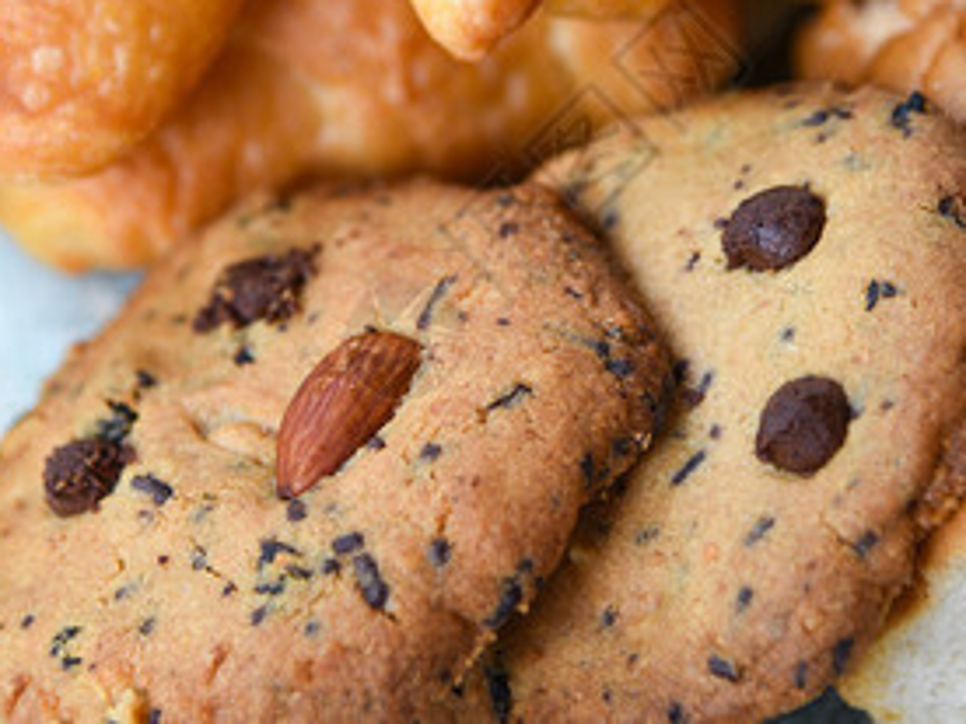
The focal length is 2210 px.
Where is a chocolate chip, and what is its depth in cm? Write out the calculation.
Location: (257, 292)
Opposite edges: (194, 323), (313, 264)
Span in the image = √((313 - 194)² + (323 - 264)²) = 133 px
True span ≈ 1.3 cm
Depth = focal length · true span / span in the image = 2210 · 1.3 / 133 = 21.6 cm
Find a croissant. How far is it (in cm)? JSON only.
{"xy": [358, 103], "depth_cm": 24.1}
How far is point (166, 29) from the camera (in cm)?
22.7
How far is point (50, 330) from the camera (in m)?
0.257
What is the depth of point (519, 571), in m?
0.192
